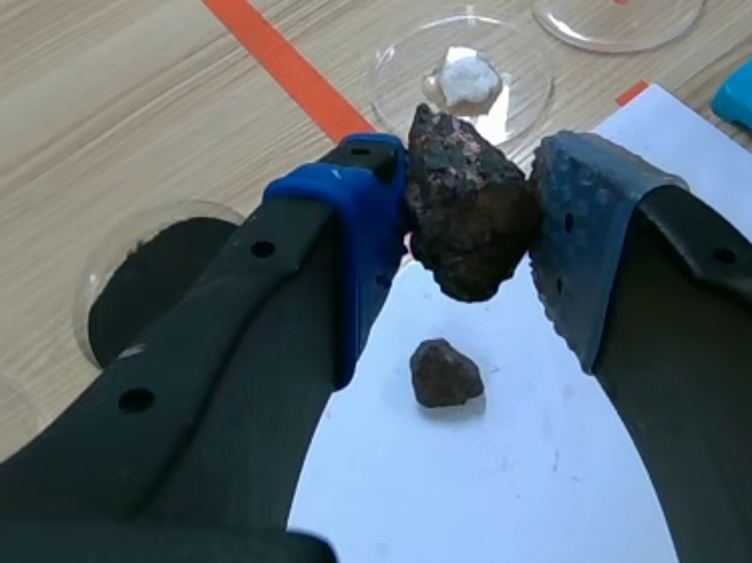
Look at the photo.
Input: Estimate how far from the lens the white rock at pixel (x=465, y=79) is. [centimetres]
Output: approximately 38.5 centimetres
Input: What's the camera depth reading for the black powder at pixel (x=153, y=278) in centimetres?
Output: approximately 35.6 centimetres
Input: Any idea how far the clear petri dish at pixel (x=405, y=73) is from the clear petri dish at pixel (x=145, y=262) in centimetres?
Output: approximately 15.8 centimetres
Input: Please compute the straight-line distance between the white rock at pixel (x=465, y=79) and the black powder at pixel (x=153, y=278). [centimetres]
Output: approximately 17.3 centimetres
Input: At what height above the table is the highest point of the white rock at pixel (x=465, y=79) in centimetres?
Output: approximately 1.5 centimetres
